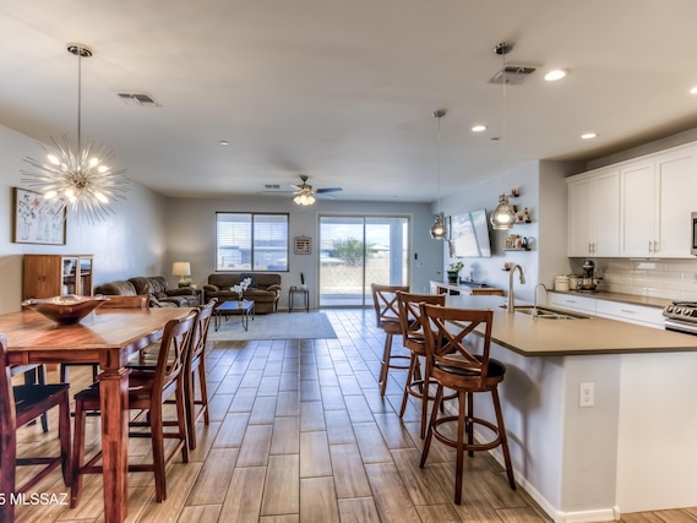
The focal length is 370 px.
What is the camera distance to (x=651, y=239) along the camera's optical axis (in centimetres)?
395

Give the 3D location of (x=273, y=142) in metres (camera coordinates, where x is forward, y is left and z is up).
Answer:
(4.43, 0.88, 1.41)

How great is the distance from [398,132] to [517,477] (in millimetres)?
3265

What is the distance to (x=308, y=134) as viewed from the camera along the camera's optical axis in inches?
161

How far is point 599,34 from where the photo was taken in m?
2.19

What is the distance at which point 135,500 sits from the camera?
6.84 ft

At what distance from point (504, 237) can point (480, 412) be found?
13.4ft

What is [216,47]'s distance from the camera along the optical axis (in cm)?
237

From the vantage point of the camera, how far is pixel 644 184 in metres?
4.01

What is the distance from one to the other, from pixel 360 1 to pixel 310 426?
9.34 ft

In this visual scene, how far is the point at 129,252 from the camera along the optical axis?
705cm

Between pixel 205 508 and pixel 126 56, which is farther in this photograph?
pixel 126 56

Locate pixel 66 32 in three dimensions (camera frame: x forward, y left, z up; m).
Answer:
(2.24, 1.67, 1.36)

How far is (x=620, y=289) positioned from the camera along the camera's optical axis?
4681 millimetres

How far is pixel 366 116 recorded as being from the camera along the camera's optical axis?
11.7 ft

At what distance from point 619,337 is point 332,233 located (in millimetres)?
7669

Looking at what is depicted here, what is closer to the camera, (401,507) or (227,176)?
(401,507)

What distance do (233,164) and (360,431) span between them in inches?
168

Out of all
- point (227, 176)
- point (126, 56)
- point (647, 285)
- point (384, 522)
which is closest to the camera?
point (384, 522)

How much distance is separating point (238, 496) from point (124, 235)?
611 centimetres

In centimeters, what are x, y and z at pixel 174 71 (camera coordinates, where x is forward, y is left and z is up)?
(270, 125, 136)

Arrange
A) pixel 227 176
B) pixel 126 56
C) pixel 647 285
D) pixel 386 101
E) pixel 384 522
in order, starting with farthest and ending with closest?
pixel 227 176, pixel 647 285, pixel 386 101, pixel 126 56, pixel 384 522

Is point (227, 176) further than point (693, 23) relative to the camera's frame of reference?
Yes
